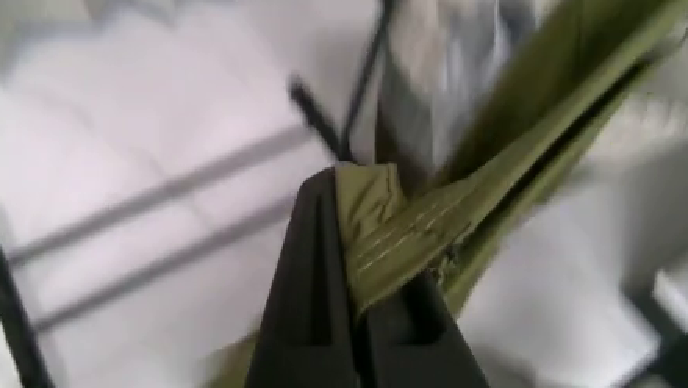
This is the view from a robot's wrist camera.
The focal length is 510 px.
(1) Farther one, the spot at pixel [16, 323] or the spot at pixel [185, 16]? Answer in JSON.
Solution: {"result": "spot at pixel [185, 16]"}
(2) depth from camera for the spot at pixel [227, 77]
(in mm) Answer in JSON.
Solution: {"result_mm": 1207}
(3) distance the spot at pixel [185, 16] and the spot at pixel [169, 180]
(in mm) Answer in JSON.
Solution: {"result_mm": 495}
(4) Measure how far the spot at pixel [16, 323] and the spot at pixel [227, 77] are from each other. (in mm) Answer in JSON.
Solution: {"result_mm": 699}
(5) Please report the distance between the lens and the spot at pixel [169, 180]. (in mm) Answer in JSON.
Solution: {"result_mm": 1041}
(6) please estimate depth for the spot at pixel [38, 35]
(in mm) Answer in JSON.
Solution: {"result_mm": 1158}
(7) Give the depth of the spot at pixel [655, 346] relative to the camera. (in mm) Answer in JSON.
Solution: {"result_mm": 1074}
